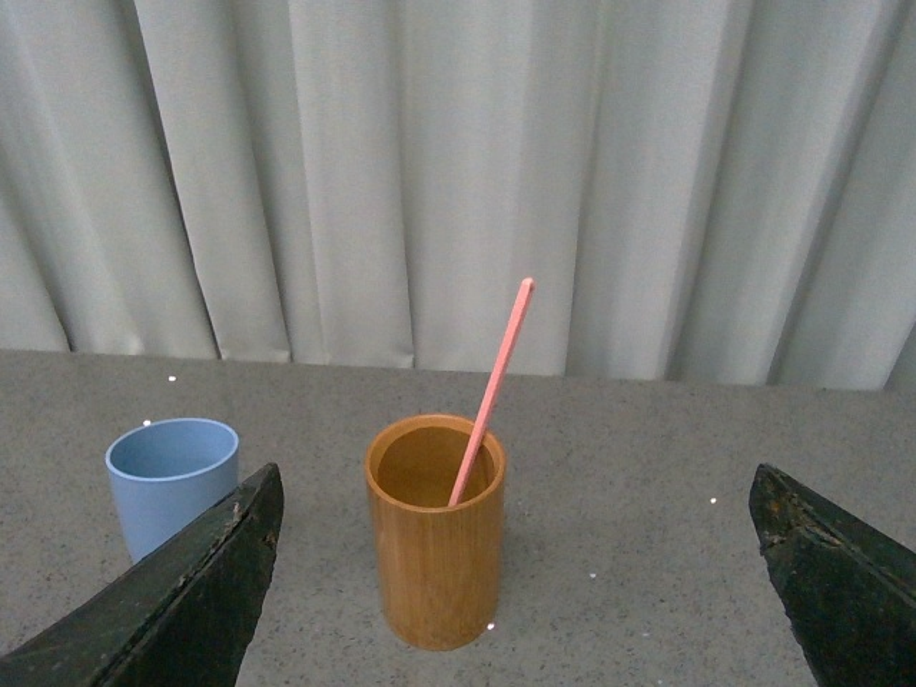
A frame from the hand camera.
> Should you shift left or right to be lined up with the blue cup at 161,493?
left
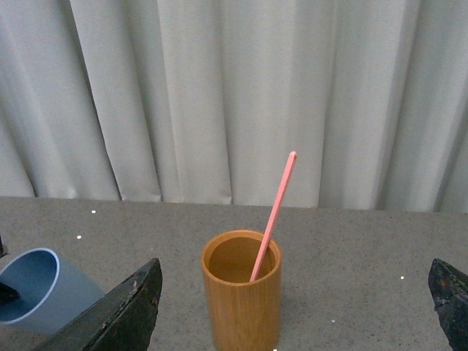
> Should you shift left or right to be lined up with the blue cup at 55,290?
left
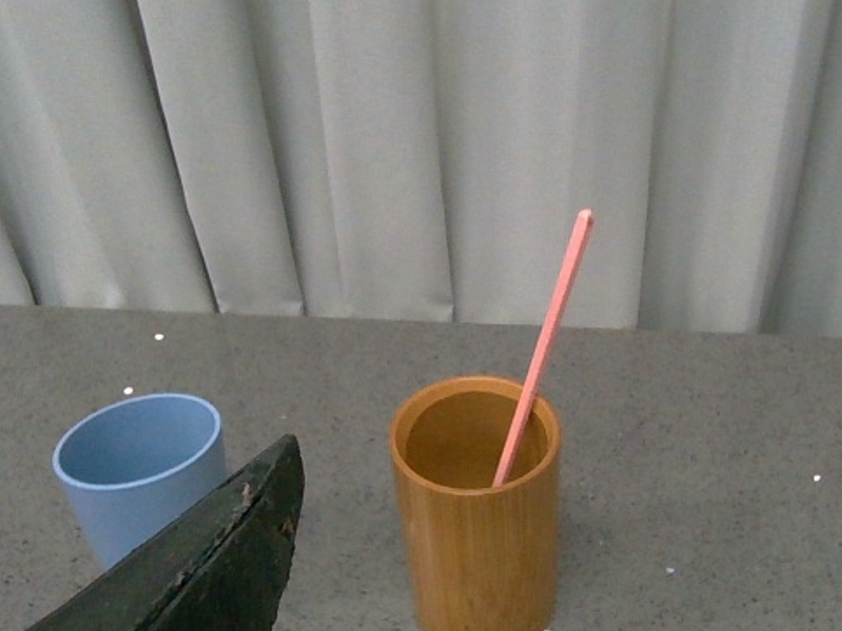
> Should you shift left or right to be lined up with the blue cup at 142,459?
left
